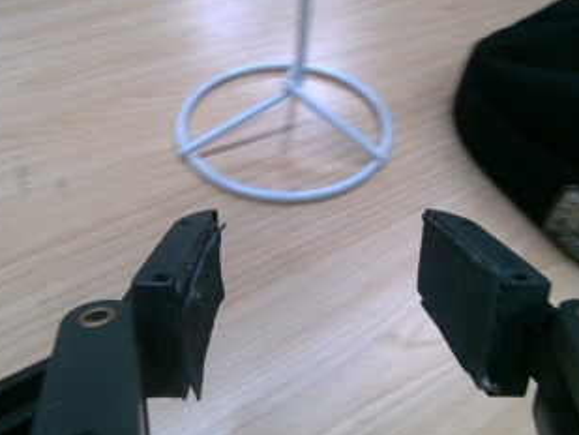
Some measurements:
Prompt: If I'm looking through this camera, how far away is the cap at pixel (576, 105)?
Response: 19.6 cm

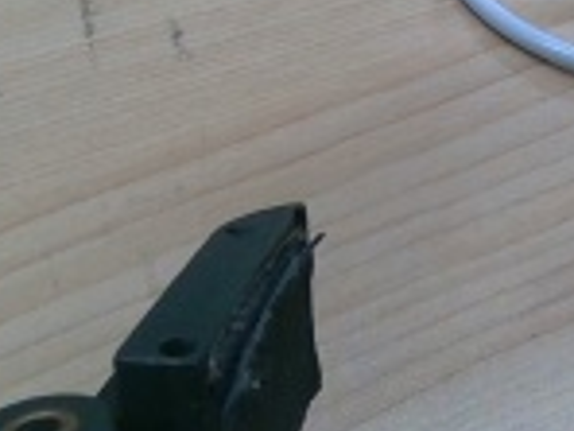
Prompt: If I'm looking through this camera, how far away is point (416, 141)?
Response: 19.2 cm

